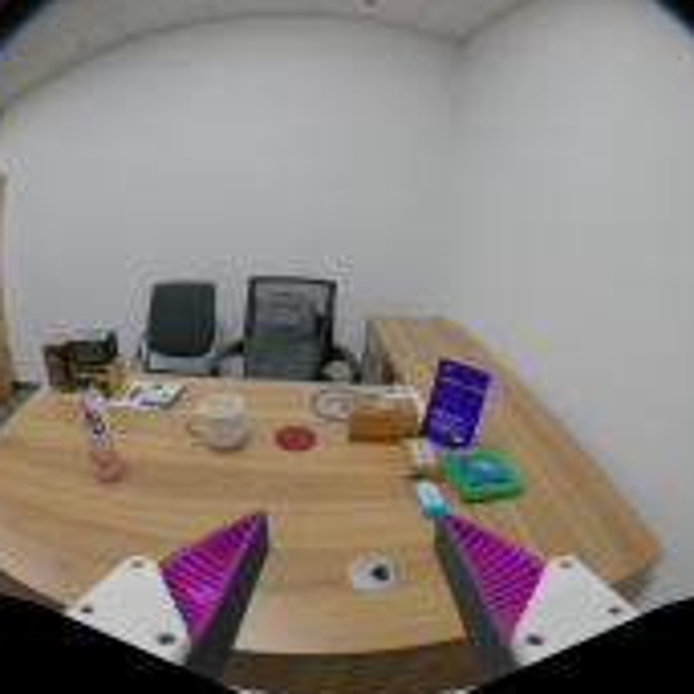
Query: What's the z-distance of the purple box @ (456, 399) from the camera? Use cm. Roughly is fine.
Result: About 74 cm
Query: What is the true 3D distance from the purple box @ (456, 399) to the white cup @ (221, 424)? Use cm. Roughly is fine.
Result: About 49 cm
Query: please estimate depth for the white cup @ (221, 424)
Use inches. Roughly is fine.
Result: About 25 in
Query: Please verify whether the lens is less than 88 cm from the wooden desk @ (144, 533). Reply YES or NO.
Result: YES
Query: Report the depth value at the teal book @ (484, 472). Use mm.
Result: About 639 mm
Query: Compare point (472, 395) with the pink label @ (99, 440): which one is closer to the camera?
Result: The pink label @ (99, 440)
